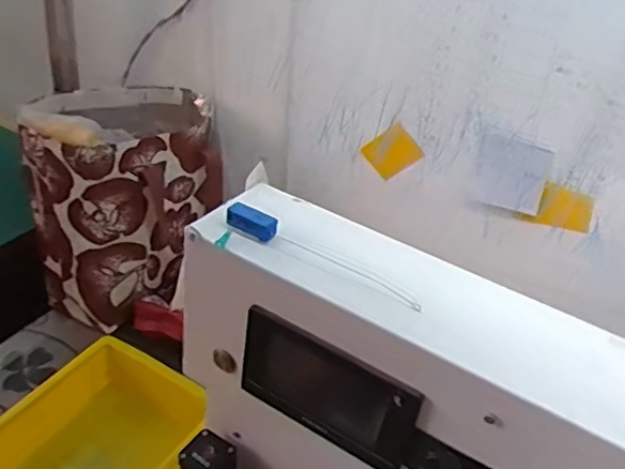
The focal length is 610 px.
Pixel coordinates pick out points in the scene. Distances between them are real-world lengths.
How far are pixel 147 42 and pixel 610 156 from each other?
68.0cm

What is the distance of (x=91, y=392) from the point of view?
0.773 m

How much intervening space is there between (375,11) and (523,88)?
0.198 meters

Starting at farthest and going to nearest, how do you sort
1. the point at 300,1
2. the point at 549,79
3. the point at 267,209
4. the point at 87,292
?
the point at 87,292 → the point at 300,1 → the point at 549,79 → the point at 267,209

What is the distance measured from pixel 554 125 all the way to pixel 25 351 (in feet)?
2.502

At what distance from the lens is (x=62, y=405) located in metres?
0.740

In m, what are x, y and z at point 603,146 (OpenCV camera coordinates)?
(0.296, -0.090, 0.624)

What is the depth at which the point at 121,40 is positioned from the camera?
3.789ft

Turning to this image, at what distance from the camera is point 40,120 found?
2.587 ft

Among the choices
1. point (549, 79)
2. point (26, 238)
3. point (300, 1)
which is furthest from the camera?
point (26, 238)

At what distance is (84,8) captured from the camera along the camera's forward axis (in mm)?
1027

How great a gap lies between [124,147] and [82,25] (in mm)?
437

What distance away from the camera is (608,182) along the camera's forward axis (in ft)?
2.101

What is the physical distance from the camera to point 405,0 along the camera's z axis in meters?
0.683

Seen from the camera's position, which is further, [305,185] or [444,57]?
[305,185]

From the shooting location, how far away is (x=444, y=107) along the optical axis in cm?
70.5

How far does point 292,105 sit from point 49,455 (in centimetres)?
53.8

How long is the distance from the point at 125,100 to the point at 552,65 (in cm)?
59.8

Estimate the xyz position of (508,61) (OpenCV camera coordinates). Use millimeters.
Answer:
(206, -181, 642)

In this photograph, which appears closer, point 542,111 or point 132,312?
point 542,111

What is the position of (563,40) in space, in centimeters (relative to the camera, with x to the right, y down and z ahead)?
(24.7, -19.1, 60.2)

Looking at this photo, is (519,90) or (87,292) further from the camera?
(87,292)

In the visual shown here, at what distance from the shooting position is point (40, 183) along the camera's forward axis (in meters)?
0.842
